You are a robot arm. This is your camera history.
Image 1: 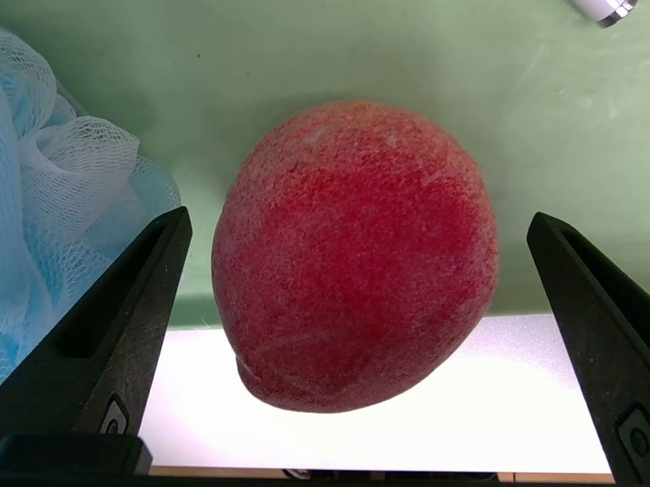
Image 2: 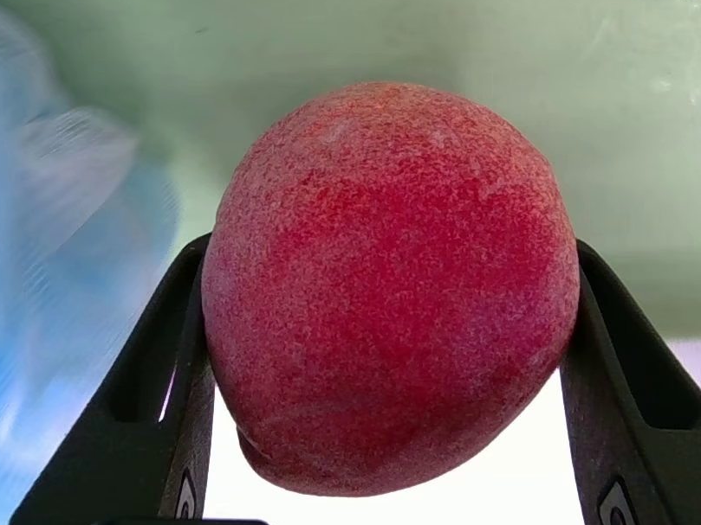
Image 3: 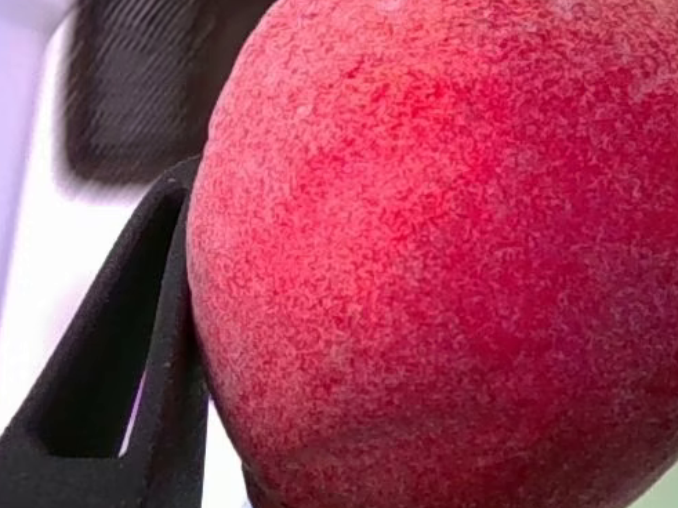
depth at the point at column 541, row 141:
0.08 meters
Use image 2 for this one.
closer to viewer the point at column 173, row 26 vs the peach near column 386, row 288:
The peach near column 386, row 288
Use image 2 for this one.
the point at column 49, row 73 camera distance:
0.15 meters
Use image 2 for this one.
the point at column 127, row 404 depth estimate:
0.09 meters
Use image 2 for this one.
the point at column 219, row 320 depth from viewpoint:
0.10 meters
